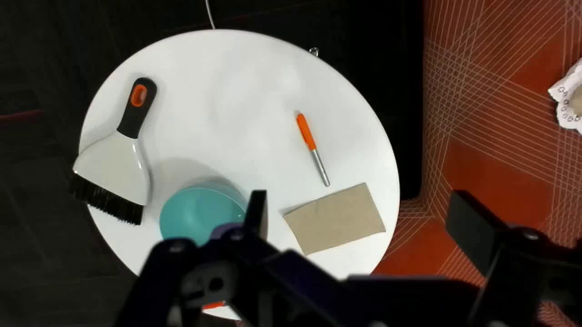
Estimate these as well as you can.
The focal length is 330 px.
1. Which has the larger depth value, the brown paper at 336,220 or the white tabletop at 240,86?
The brown paper, it's more distant.
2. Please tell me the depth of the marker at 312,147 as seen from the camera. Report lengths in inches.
22 in or so.
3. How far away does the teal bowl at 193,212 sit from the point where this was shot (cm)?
It's 64 cm away.
